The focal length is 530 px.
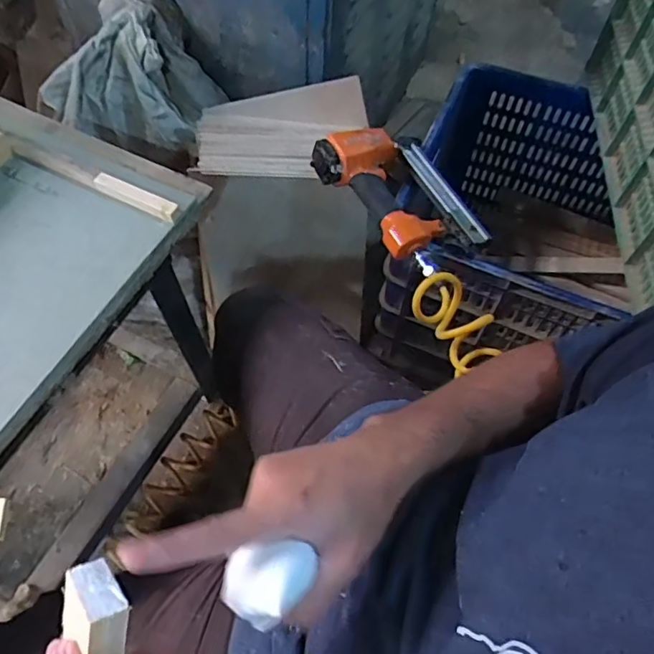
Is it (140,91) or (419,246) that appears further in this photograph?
(140,91)

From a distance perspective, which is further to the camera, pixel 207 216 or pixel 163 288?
pixel 207 216

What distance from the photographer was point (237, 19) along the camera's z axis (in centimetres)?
76.5

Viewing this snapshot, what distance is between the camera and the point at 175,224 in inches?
23.63

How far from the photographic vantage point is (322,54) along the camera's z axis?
768 mm

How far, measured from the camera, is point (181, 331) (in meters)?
0.769

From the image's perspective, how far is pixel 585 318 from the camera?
693 millimetres

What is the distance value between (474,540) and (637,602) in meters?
0.101

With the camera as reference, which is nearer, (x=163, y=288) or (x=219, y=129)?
(x=163, y=288)

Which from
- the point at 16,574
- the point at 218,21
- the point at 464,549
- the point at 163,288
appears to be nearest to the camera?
the point at 464,549

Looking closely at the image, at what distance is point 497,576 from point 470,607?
21mm

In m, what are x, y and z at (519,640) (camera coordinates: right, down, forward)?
(0.085, 0.138, 0.234)

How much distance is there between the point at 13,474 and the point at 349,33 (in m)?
0.923

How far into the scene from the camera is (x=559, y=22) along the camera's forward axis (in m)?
1.644

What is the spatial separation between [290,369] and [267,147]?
0.369m

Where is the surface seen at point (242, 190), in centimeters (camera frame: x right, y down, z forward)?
(-12.9, -20.7, 80.7)

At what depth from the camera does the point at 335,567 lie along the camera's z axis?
0.928 ft

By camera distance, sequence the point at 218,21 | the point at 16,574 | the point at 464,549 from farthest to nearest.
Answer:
1. the point at 16,574
2. the point at 218,21
3. the point at 464,549

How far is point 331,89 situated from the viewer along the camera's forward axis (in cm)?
77.3

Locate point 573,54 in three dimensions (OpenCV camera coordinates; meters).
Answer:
(0.793, -0.876, 1.713)

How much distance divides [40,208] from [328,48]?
453 mm

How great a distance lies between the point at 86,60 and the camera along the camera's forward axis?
2.529 ft

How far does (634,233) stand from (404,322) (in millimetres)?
360
